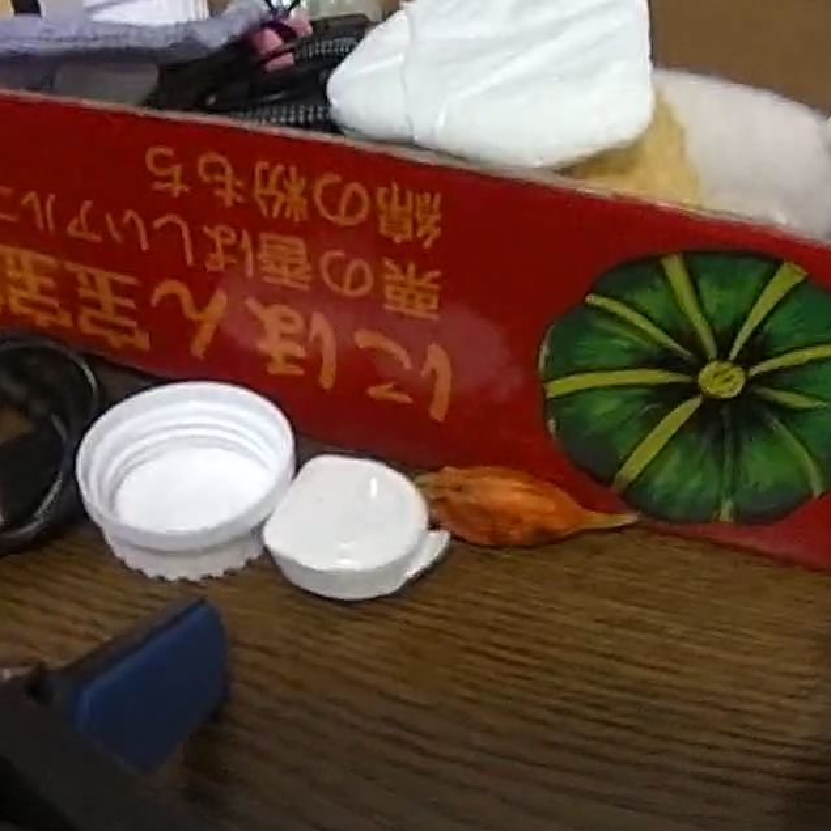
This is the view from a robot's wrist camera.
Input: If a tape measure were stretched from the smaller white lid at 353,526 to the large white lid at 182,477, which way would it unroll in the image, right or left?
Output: left
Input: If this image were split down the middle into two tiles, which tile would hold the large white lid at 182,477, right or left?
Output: left
